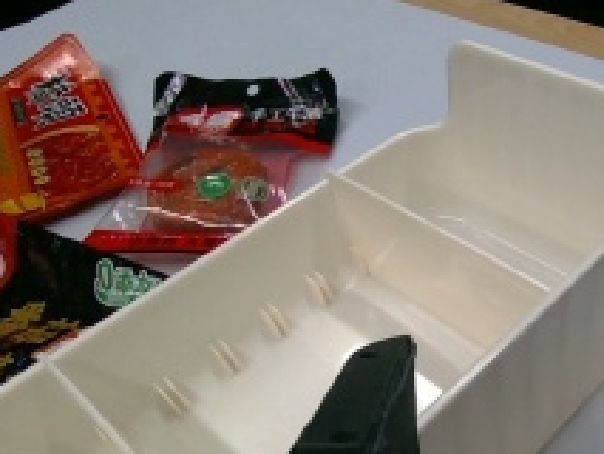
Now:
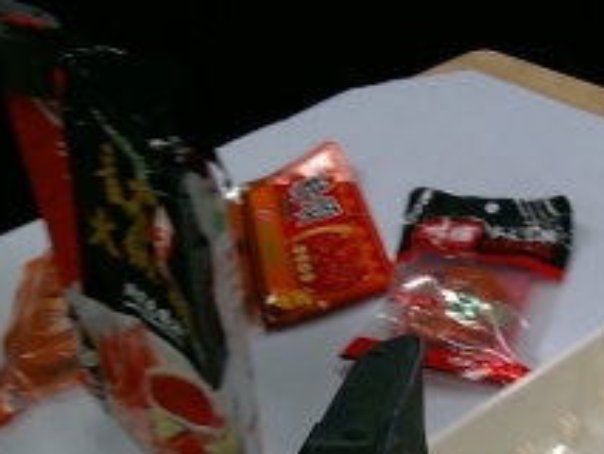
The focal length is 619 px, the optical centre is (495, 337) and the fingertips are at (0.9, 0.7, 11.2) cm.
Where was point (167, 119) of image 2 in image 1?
out of view
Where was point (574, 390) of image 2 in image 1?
[314, 247]
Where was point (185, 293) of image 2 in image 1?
out of view
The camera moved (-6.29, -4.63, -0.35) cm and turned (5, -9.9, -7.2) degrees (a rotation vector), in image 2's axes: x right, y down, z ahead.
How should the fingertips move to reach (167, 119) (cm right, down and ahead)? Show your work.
In image 1: out of view, so can't triangulate
Depth ≈ 18.9 cm
Right of the camera = (x − centre x) × depth ÷ focal length = (167 − 495) × 18.9 ÷ 619 = -10.0 cm
Down from the camera = (y − centre y) × depth ÷ focal length = (119 − 337) × 18.9 ÷ 619 = -6.7 cm
From the fingertips = (right, down, depth) − fingertips = (-10.0, -6.7, 18.9) − (0.9, 0.7, 11.2) = (-10.9, -7.4, 7.7) cm
Would the fingertips close on that exact spot? no
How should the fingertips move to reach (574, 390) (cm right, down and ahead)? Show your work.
In image 1: (314, 247)
Lens distortion: small
Corrected for the turn = (314, 247) rotated by (-5, 9.9, 7.2) degrees = (435, 289)
Shift in x = 435 − 574 = -139 px
Pixels from centre = 435 − 495 = -60 px
Depth = (focal length × move right − pixels from centre × move ahead) ÷ shift = (619 × (-6.29) − (-60) × (-0.35)) ÷ (-139) = (-3893.51 − 21) ÷ (-139) = -3914.51 ÷ (-139) = 28.2 cm
Right of the camera = (x − centre x) × depth ÷ focal length = (574 − 495) × 28.2 ÷ 619 = 3.6 cm
Down from the camera = (y − centre y) × depth ÷ focal length = (390 − 337) × 28.2 ÷ 619 = 2.4 cm
From the fingertips = (right, down, depth) − fingertips = (3.6, 2.4, 28.2) − (0.9, 0.7, 11.2) = (2.7, 1.7, 17.0) cm
Would the fingertips close on that exact spot? no
